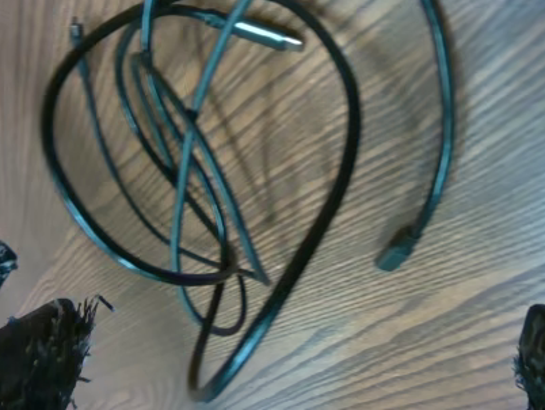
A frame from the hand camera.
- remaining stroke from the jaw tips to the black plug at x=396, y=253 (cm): 8.9
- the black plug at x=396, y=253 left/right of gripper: right
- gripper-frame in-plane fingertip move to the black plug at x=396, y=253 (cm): right 3.8; down 4.6
